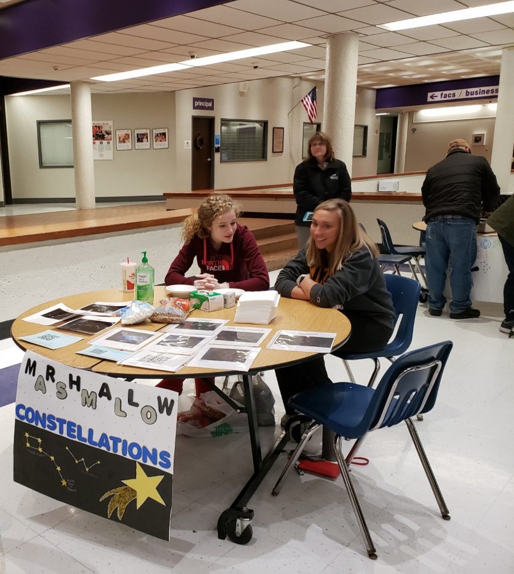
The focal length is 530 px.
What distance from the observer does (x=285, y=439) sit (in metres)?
2.49

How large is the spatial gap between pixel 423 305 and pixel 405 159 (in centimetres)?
1273

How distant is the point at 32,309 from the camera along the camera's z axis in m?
2.44

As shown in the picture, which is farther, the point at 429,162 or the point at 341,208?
the point at 429,162

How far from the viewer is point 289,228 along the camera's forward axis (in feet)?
26.8

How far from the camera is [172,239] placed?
5031 millimetres

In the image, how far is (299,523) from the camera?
203 cm

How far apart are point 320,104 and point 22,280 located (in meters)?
11.9

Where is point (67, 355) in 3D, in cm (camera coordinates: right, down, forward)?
(-66, 24, 187)

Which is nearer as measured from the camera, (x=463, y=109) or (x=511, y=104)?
(x=511, y=104)

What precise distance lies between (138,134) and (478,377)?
424 inches

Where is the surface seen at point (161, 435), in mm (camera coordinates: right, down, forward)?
(-304, 475, 1705)

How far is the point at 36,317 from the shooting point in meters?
2.30

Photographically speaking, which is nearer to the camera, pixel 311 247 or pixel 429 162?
pixel 311 247

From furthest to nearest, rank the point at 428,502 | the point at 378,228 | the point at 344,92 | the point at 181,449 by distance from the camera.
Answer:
the point at 378,228, the point at 344,92, the point at 181,449, the point at 428,502

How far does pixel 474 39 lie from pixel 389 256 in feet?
13.9

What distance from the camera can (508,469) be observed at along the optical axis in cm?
241

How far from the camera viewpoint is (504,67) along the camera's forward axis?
7.74m

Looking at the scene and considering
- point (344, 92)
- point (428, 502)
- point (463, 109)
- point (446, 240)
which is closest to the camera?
point (428, 502)

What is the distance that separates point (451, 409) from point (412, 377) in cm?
134

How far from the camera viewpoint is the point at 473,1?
537 centimetres

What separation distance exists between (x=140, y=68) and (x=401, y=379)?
27.4ft

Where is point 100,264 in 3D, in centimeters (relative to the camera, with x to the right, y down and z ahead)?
(-128, -18, 438)
